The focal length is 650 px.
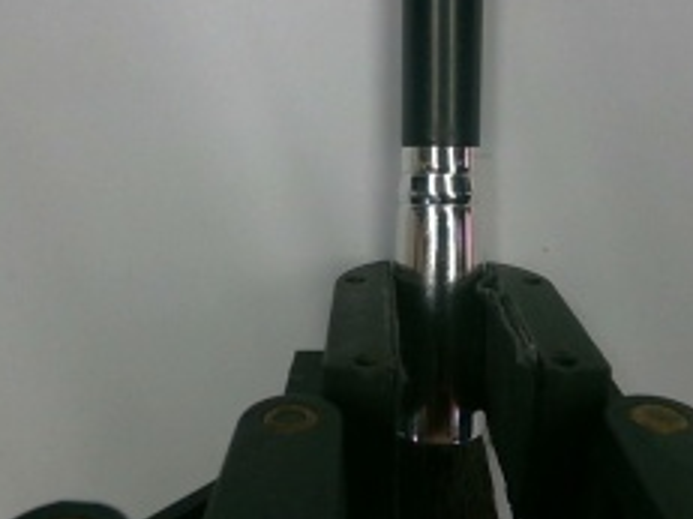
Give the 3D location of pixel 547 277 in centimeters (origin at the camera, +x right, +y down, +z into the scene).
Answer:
(3.3, 0.3, 10.6)

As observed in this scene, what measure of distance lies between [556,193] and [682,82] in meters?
0.026

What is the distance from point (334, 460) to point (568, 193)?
62mm

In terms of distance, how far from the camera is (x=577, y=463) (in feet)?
0.238

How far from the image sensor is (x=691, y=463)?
0.061 metres

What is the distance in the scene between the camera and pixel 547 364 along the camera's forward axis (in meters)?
0.070

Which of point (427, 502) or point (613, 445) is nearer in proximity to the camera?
point (613, 445)

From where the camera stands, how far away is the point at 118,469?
0.380 ft

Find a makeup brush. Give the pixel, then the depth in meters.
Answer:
(442, 97), 0.084 meters

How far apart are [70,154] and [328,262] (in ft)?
0.148

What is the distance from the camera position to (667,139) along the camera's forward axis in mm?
101

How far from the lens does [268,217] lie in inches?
4.23

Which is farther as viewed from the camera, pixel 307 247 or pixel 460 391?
pixel 307 247

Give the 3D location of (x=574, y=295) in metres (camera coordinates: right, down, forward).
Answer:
(0.038, 0.006, 0.106)

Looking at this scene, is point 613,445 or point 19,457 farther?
point 19,457

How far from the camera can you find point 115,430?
11.5 cm

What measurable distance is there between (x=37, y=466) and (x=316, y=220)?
6.7cm

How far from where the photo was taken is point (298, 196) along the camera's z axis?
0.349 feet
